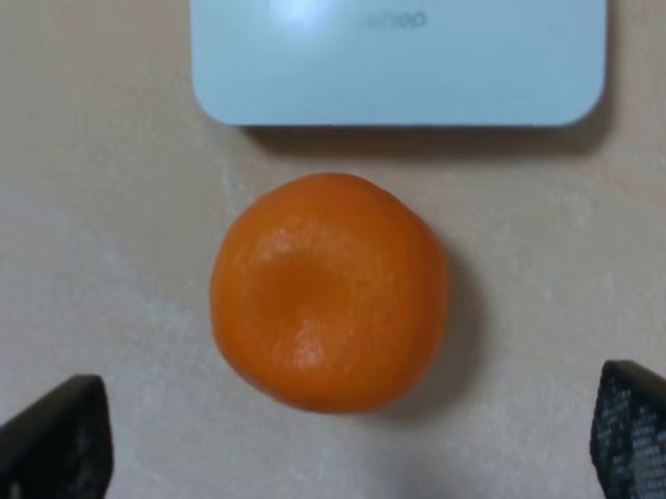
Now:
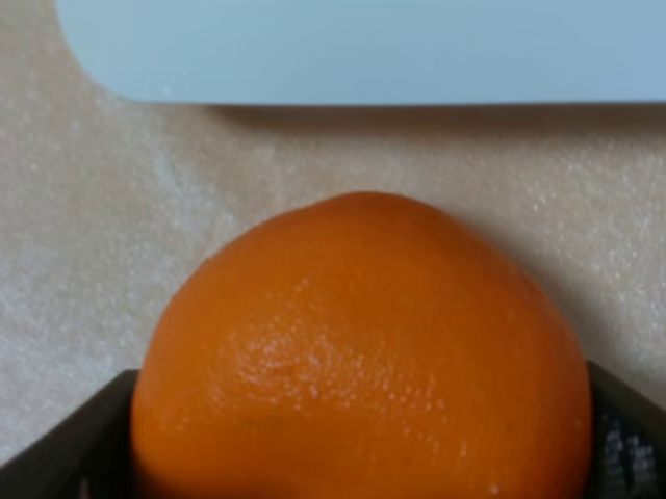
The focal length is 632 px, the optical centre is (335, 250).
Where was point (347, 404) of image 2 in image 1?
[333, 238]
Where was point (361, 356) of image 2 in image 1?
[340, 217]
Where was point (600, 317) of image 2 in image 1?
[473, 268]
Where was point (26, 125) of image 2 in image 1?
[149, 150]
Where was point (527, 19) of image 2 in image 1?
[416, 88]
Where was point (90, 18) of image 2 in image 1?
[211, 83]
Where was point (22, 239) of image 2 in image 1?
[133, 218]
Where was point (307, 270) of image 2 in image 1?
[316, 186]
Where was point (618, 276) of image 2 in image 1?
[481, 243]
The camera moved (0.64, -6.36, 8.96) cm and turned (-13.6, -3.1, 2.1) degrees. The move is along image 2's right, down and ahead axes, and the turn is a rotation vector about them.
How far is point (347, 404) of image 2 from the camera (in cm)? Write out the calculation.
In image 1: (333, 238)
Lens distortion: small
Corrected for the turn = (333, 238) rotated by (13.6, 3.1, -2.1) degrees = (365, 84)
Parallax in y = 84 - 404 = -320 px
Pixels from centre = 84 - 250 = -166 px
Depth = (focal length × move down - pixels from centre × move ahead) / parallax = (632 × (-6.36) - (-166) × 8.96) / (-320) = (-4019.52 - (-1487.36)) / (-320) = -2532.16 / (-320) = 7.9 cm
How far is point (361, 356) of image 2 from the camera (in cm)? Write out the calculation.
In image 1: (340, 217)
Lens distortion: small
Corrected for the turn = (340, 217) rotated by (13.6, 3.1, -2.1) degrees = (371, 61)
Parallax in y = 61 - 356 = -295 px
Pixels from centre = 61 - 250 = -189 px
Depth = (focal length × move down - pixels from centre × move ahead) / parallax = (632 × (-6.36) - (-189) × 8.96) / (-295) = (-4019.52 - (-1693.44)) / (-295) = -2326.08 / (-295) = 7.9 cm
